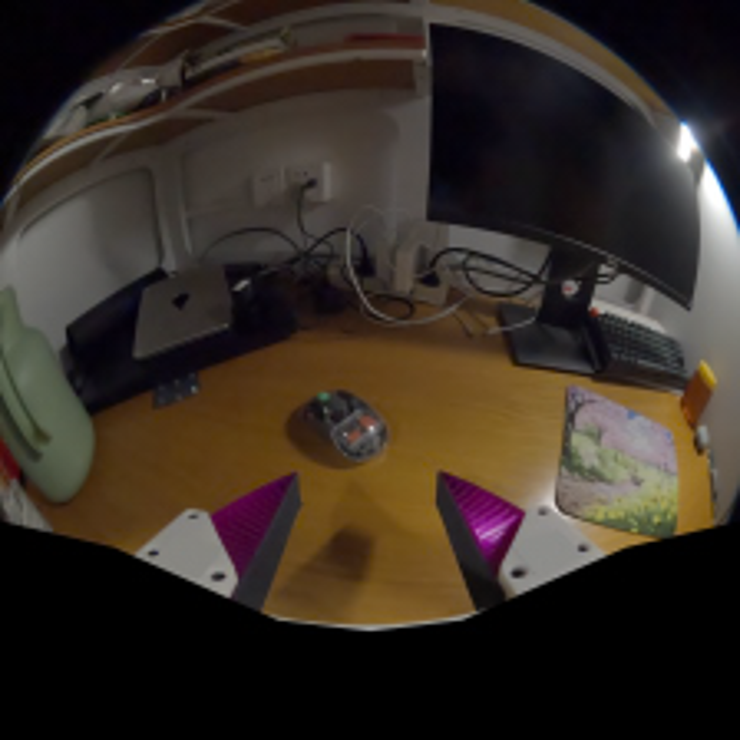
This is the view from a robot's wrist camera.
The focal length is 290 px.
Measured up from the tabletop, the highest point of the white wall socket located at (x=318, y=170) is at 25.0 centimeters.
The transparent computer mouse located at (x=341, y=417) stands 3.1 centimeters high.
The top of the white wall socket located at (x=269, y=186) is 24.8 centimeters above the tabletop.
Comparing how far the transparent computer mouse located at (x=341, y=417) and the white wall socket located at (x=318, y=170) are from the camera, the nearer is the transparent computer mouse.
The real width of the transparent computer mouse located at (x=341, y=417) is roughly 4.9 centimeters.
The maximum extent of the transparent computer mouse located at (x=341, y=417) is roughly 8.5 centimeters.
